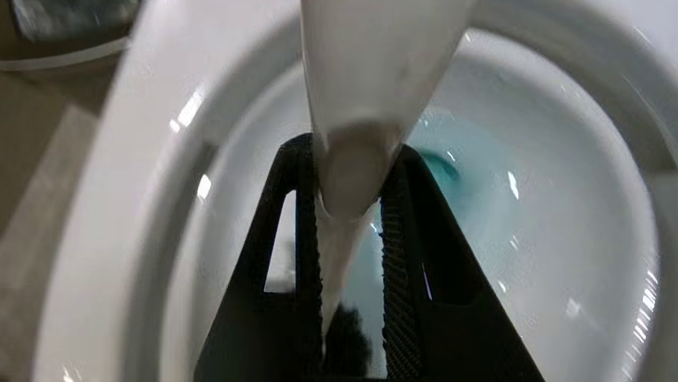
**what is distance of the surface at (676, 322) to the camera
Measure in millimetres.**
272

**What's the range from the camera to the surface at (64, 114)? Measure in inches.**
26

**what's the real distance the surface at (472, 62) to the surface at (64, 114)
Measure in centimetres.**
61

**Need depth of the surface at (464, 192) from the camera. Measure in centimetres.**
41

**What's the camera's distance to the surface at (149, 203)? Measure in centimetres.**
24

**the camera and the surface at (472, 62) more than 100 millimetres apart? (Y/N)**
Y.

